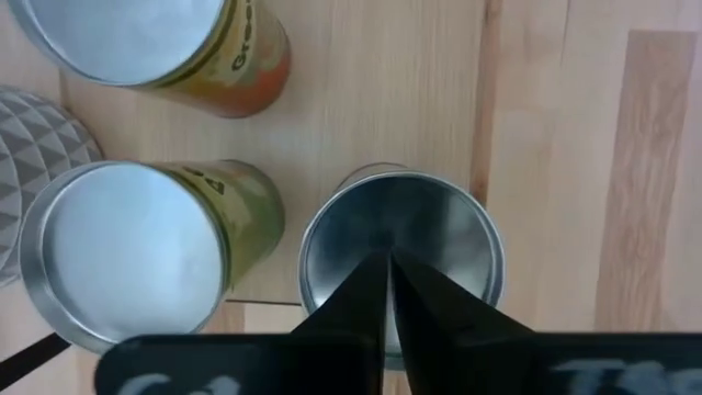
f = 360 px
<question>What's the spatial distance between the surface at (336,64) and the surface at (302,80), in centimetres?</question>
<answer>About 2.2cm</answer>
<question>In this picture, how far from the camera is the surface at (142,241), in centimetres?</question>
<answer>About 11.9cm</answer>
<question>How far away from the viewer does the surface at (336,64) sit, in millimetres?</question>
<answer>About 206mm</answer>
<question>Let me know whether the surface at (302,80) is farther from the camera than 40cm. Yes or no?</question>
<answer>No</answer>
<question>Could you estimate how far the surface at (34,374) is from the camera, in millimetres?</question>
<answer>About 277mm</answer>
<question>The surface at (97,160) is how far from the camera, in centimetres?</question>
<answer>About 24.7cm</answer>
